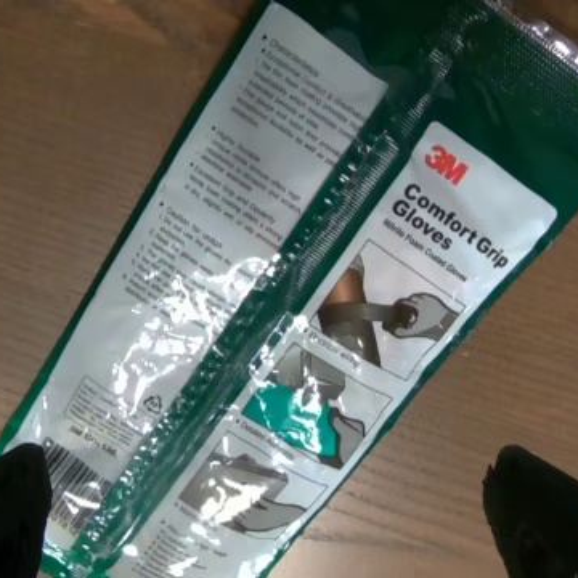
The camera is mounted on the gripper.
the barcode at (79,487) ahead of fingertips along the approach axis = 9.3 centimetres.
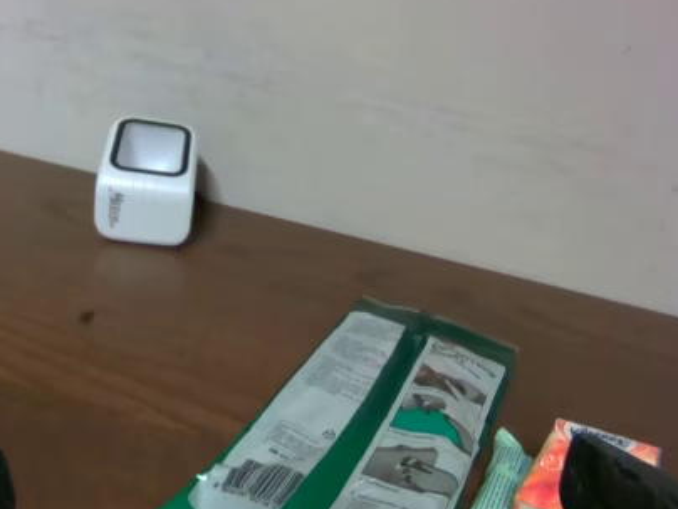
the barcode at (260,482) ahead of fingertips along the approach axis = 14.3 centimetres.
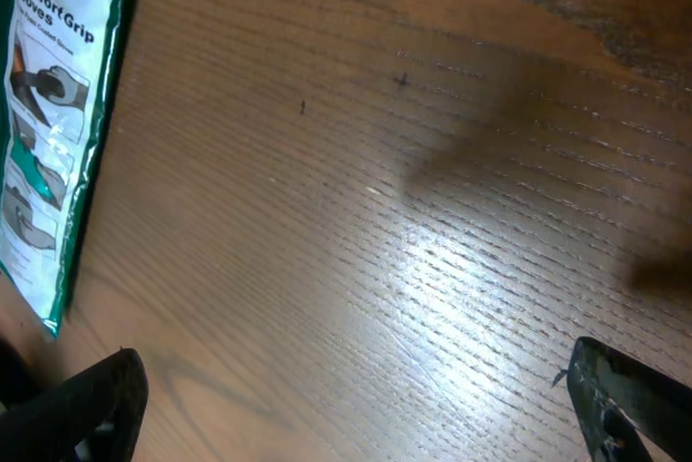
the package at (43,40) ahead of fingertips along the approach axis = 13.9 centimetres.
